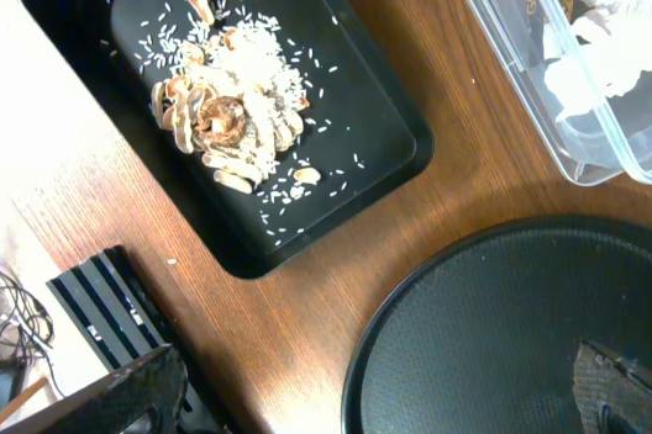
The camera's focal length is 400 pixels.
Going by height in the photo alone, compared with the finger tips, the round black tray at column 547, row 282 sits higher.
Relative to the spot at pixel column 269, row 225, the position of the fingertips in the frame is lower.
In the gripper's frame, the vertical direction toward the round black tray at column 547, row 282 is down.
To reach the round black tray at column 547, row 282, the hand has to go right.
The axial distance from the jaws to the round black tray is 0.216 meters.
